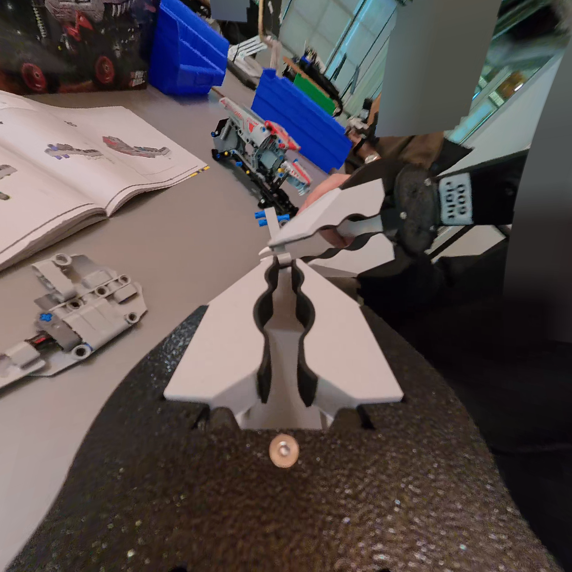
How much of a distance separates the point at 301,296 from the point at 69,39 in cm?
37.1

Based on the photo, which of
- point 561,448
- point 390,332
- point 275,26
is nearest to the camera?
point 390,332

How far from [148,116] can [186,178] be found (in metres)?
0.137

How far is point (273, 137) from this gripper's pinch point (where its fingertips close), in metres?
0.243

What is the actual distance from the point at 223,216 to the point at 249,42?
1.133 m

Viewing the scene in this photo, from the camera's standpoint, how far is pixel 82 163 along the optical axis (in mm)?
201

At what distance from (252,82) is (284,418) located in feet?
3.422

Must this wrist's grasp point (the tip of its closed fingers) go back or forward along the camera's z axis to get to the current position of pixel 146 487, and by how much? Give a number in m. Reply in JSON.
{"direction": "back", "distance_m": 0.108}

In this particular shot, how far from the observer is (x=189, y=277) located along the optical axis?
21.2 cm

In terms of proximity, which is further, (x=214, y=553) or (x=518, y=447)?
(x=518, y=447)

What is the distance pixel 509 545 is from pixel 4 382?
0.179 meters

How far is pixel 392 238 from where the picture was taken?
0.200 meters

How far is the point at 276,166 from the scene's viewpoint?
36.4cm

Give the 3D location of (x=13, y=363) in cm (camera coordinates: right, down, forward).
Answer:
(-12.7, 3.6, 11.2)

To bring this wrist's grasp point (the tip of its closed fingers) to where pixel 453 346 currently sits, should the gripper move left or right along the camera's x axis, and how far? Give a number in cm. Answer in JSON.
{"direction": "right", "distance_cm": 18.0}

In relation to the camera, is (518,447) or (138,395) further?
(518,447)

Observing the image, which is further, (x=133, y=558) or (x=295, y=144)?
(x=295, y=144)

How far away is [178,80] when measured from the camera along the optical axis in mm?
403

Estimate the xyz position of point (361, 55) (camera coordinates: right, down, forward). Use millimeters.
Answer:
(1544, -4737, 4927)

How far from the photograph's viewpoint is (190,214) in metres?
0.265

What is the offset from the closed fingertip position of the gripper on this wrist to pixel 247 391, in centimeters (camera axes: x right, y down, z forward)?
(-1.1, 4.5, -8.4)

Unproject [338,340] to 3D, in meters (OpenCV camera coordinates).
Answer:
(0.018, 0.019, 0.081)

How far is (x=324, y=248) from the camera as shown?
1.242 feet

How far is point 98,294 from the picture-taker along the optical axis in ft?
0.497

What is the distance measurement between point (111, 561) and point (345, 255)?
0.554 feet

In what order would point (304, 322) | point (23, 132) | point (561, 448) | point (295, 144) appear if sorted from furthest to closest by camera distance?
point (295, 144)
point (23, 132)
point (561, 448)
point (304, 322)

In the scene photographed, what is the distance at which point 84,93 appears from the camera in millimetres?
293
